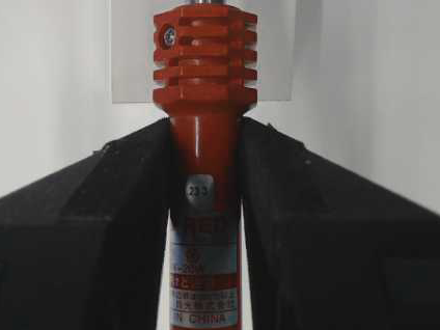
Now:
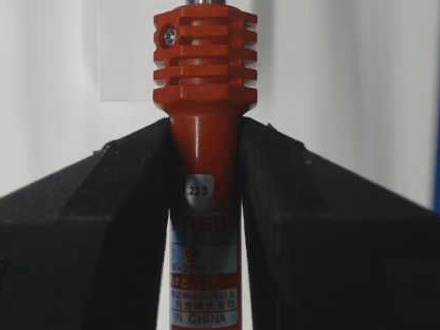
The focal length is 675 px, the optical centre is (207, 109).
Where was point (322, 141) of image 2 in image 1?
[371, 144]
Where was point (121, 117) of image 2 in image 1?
[135, 115]
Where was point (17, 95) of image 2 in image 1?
[9, 89]
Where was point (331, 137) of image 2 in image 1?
[382, 139]
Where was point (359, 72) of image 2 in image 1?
[420, 63]
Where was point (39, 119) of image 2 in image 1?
[37, 117]
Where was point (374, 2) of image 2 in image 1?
out of view
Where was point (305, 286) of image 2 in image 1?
on the gripper
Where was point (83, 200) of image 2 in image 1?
on the gripper
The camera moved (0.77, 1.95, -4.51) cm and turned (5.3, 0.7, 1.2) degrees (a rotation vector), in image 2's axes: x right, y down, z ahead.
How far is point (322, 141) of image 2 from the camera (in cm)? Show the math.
Match in image 1: (371, 144)
Lens distortion: small
With the camera's turn undone = (371, 144) rotated by (-5.3, -0.7, -1.2) degrees = (365, 203)
Disparity in y = 203 - 141 = 62 px
Pixels from centre = 203 - 109 = 94 px
Depth = (focal length · move down - pixels from centre · move ahead) / disparity = (675 · 1.95 - 94 · (-4.51)) / 62 = (1316.25 - (-423.94)) / 62 = 1740.19 / 62 = 28.1 cm
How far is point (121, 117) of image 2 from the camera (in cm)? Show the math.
Match in image 1: (135, 115)
Lens distortion: small
With the camera's turn undone = (135, 115) rotated by (-5.3, -0.7, -1.2) degrees = (127, 179)
Disparity in y = 179 - 117 = 62 px
Pixels from centre = 179 - 109 = 70 px
Depth = (focal length · move down - pixels from centre · move ahead) / disparity = (675 · 1.95 - 70 · (-4.51)) / 62 = (1316.25 - (-315.7)) / 62 = 1631.95 / 62 = 26.3 cm
